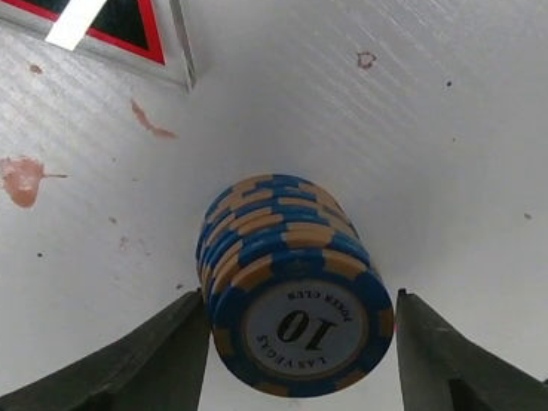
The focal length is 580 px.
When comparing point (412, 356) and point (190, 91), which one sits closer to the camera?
point (412, 356)

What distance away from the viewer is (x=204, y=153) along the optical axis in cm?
14.2

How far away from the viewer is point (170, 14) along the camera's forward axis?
122mm

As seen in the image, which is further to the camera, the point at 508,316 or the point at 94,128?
the point at 508,316

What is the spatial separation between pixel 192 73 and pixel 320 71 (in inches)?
1.12

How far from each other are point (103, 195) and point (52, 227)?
0.016 meters

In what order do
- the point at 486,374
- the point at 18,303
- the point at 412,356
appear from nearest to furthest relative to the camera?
the point at 486,374 < the point at 412,356 < the point at 18,303

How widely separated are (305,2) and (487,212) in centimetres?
7.2

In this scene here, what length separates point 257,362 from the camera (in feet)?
0.421

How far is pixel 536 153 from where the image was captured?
0.143m

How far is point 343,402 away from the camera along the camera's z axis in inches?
7.09

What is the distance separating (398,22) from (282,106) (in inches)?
1.26

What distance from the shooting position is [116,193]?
0.480 feet

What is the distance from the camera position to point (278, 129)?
0.140 m

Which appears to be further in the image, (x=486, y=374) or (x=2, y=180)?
(x=2, y=180)

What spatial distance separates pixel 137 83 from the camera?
0.134 meters

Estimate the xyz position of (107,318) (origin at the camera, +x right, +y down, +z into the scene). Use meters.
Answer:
(-0.045, 0.031, 0.163)

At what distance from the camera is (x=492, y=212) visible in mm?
151

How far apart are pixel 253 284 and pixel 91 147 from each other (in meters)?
0.053

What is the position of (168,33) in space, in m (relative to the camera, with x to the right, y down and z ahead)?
(-0.021, -0.035, 0.124)

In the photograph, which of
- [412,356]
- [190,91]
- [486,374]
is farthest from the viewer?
[190,91]

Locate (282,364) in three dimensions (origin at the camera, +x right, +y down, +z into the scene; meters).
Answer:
(0.002, 0.036, 0.129)
